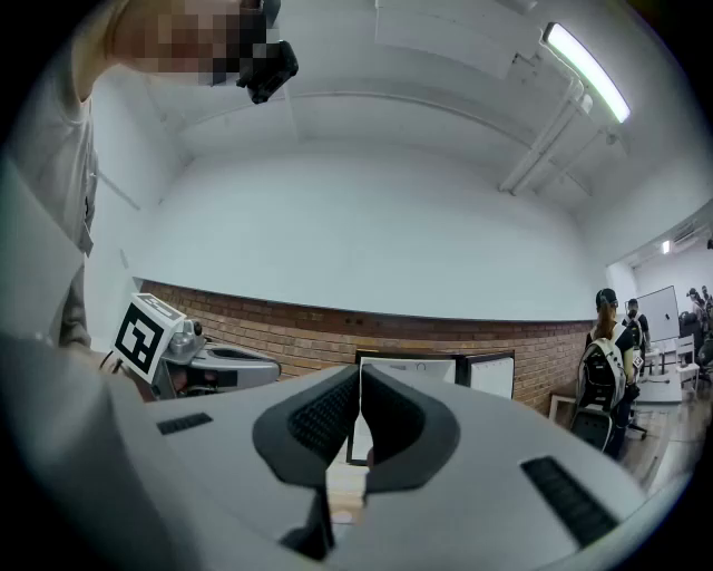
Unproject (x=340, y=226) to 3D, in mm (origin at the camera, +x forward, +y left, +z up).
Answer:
(1068, 121, 378)

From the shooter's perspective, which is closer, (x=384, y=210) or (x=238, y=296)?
(x=238, y=296)

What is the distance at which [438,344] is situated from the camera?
1.004 m

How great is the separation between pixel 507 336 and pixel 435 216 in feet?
3.552

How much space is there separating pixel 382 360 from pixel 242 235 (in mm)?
1192

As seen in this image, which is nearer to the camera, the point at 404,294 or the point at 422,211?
the point at 404,294

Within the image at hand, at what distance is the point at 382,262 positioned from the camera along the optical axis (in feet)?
3.303

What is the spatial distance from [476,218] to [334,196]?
3.731 ft

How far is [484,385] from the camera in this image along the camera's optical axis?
53.6 cm

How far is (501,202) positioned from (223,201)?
2.552 m

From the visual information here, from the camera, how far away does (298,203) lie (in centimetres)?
111.3

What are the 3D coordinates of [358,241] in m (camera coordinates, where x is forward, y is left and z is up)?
(1.042, 0.004, 0.272)

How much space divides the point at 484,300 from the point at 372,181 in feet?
3.908

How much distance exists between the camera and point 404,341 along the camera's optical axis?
39.49 inches

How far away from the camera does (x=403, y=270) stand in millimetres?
1000

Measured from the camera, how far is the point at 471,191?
124.7 cm

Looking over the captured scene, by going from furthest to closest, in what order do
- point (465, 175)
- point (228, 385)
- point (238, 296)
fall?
point (465, 175) → point (238, 296) → point (228, 385)

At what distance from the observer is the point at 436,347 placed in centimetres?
99.7

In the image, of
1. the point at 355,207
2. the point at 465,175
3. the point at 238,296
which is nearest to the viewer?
the point at 238,296

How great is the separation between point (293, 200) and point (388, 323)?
110.0cm

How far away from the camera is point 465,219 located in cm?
114.6

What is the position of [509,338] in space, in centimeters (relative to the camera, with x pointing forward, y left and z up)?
(102.0, -117.9, -42.2)

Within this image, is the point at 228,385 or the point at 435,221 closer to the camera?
the point at 228,385
